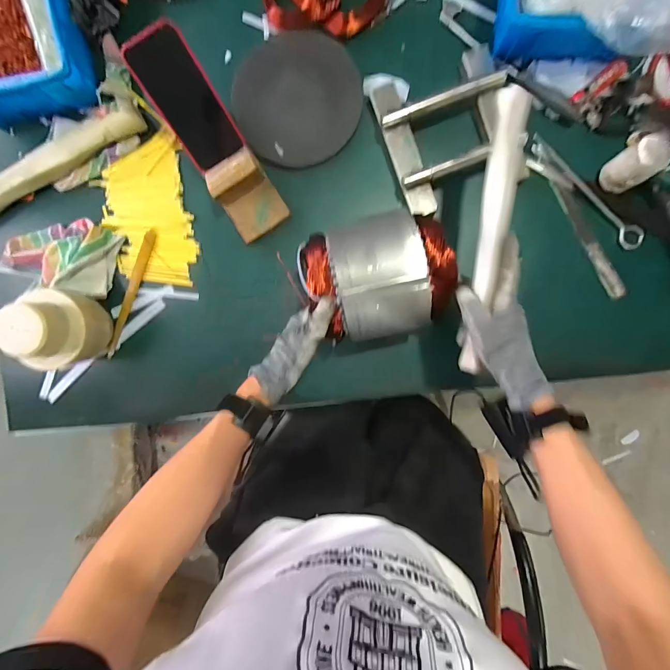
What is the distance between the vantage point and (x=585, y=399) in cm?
124.0

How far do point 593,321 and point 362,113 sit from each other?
0.474m

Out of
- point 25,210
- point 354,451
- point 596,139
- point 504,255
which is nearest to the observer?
point 504,255

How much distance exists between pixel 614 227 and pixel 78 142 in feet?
2.625

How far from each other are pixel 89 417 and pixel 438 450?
0.557 meters

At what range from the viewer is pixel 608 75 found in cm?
50.2

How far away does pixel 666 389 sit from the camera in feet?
3.904

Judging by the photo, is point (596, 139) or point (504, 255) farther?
point (596, 139)

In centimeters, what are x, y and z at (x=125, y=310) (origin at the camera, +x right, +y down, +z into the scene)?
(-33.2, -3.9, 56.4)

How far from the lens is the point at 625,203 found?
51.5 centimetres

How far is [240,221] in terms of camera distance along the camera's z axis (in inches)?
21.43

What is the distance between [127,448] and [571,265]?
1.068 metres

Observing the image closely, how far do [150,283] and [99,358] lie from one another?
0.150 meters

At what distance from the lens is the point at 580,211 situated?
20.64 inches

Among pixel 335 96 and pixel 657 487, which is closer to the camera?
pixel 335 96

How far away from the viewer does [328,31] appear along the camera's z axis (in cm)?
53.3

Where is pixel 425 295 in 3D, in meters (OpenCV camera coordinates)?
(0.103, -0.044, 0.404)

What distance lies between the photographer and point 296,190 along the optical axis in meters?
0.542

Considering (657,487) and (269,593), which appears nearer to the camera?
(269,593)

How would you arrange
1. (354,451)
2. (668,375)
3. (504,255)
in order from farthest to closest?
(668,375)
(354,451)
(504,255)

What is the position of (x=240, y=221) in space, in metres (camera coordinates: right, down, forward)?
(-0.144, -0.173, 0.544)

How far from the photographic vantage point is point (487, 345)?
0.380 metres

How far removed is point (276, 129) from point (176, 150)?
162mm
